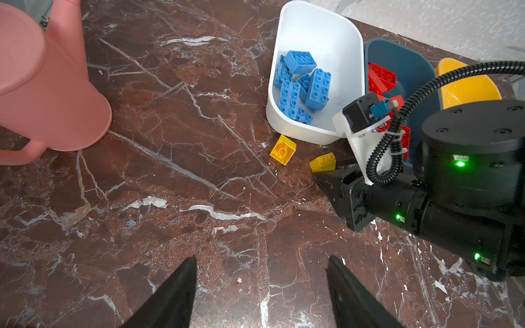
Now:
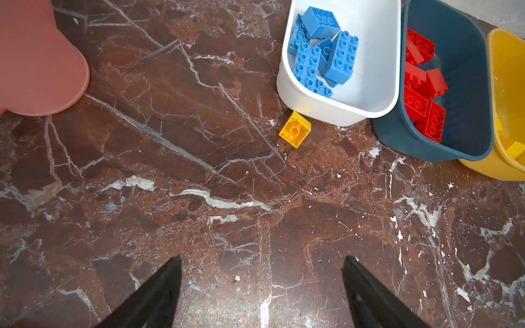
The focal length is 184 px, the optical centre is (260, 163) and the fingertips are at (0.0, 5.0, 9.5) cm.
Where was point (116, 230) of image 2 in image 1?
[136, 243]
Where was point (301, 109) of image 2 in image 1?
[287, 132]
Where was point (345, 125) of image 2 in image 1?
[325, 144]
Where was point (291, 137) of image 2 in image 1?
[280, 156]
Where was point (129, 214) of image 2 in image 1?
[146, 229]
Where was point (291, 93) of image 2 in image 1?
[277, 120]
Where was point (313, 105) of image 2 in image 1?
[295, 129]
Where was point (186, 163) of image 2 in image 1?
[193, 183]
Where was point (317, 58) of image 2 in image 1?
[298, 92]
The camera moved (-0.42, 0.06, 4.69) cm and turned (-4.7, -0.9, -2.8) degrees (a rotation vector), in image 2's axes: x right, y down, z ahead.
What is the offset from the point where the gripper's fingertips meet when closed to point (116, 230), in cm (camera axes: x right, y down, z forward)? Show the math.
Match in image 1: (136, 243)
Lens distortion: small
With the camera's turn undone = (136, 243) rotated by (4.7, 0.9, 2.8) degrees = (141, 219)
Parallax in x = 141 - 116 = 25 px
Pixels from centre = 141 - 260 = -119 px
Depth = (focal length * move right - pixels from centre * move ahead) / parallax = (184 * (-0.42) - (-119) * 4.69) / 25 = (-77.28 - (-558.11)) / 25 = 480.83 / 25 = 19.2 cm
Right of the camera ~ -15.1 cm
Down from the camera ~ 6.6 cm
From the fingertips = (right, down, depth) - fingertips = (-15.1, 6.6, 19.2) - (0.0, 5.0, 9.5) = (-15.1, 1.6, 9.7) cm
Between the fingers? no
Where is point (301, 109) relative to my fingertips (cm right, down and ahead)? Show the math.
Match in image 1: (287, 132)
Lens distortion: small, but non-square pixels can throw off triangulation
Estimated depth ~ 25.1 cm
Right of the camera ~ 5.5 cm
Down from the camera ~ -6.9 cm
From the fingertips = (right, down, depth) - fingertips = (5.5, -6.9, 25.1) - (0.0, 5.0, 9.5) = (5.5, -11.9, 15.6) cm
Between the fingers? no
